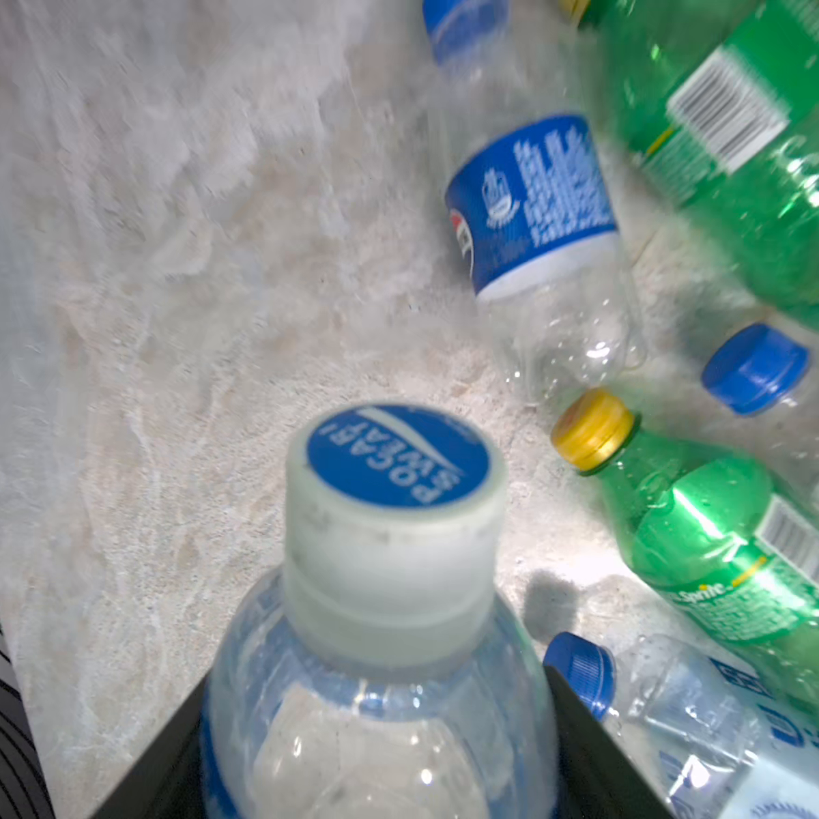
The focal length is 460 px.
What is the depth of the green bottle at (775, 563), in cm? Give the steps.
Actual span ≈ 5.4 cm
Opposite edges: (714, 638), (816, 515)
Span in pixels = √((816 − 714)² + (638 − 515)²) = 160 px
Distance = focal length × actual span ÷ span in pixels = 460 × 5.4 ÷ 160 = 15.5 cm
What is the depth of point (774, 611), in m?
0.157
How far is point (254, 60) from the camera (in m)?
0.222
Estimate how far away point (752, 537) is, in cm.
15.5
